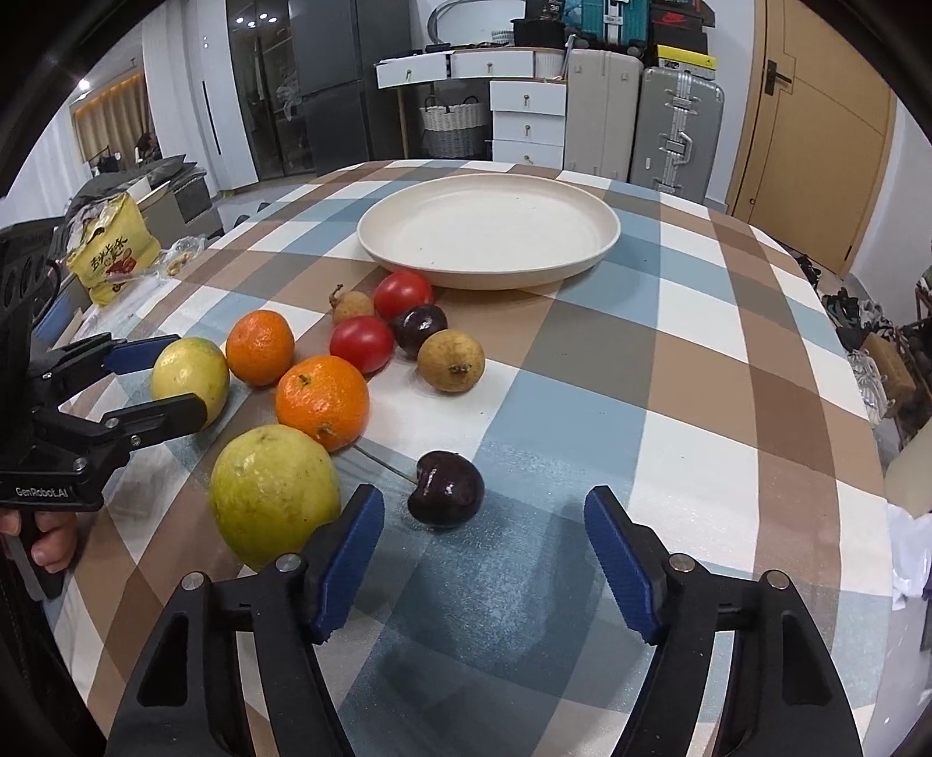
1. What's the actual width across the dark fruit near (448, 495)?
The estimated width of the dark fruit near (448, 495) is 2.3 centimeters.
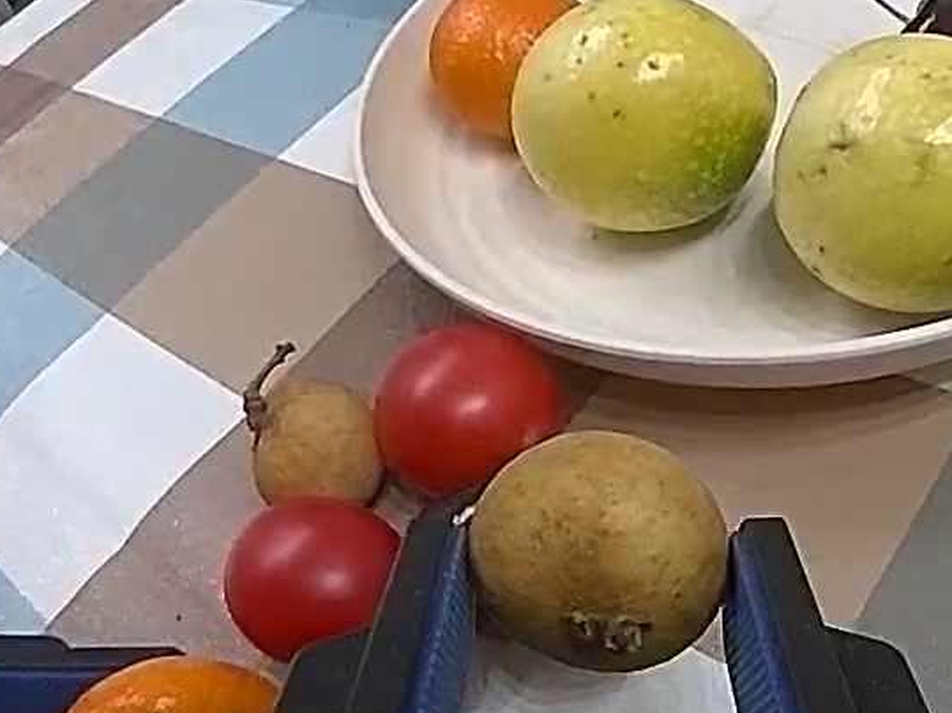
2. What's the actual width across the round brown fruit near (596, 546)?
The estimated width of the round brown fruit near (596, 546) is 2.9 centimeters.
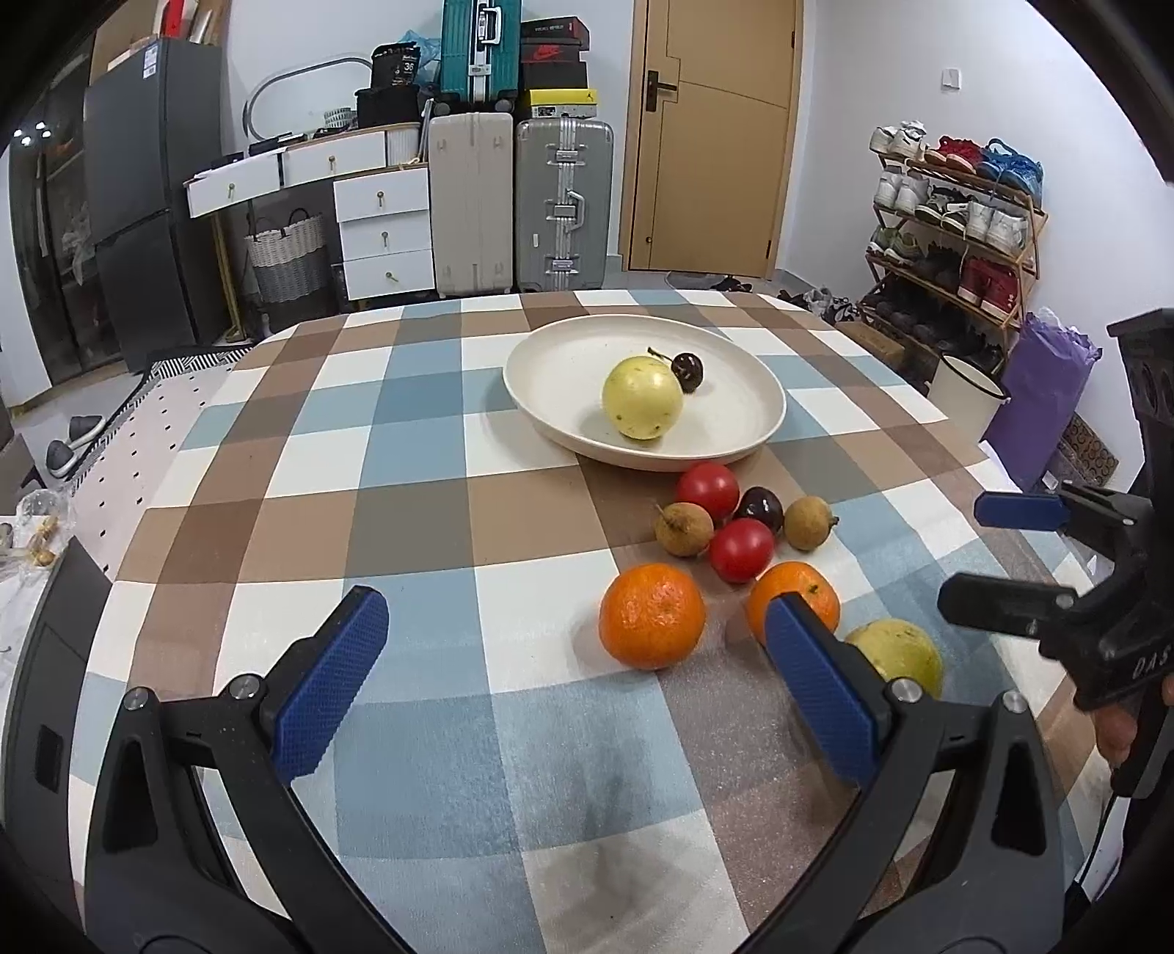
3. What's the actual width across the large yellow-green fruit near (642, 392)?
The estimated width of the large yellow-green fruit near (642, 392) is 4.6 centimeters.
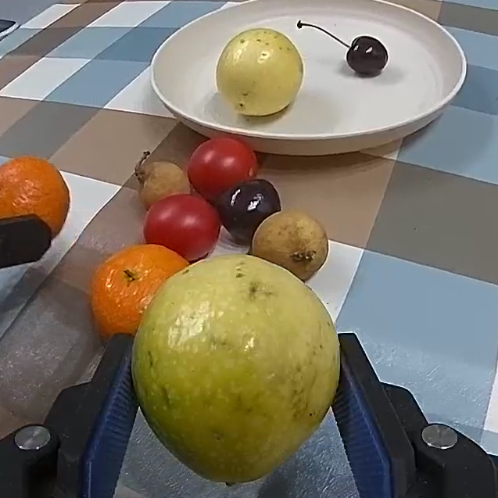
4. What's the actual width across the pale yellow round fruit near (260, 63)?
The estimated width of the pale yellow round fruit near (260, 63) is 4.7 centimeters.
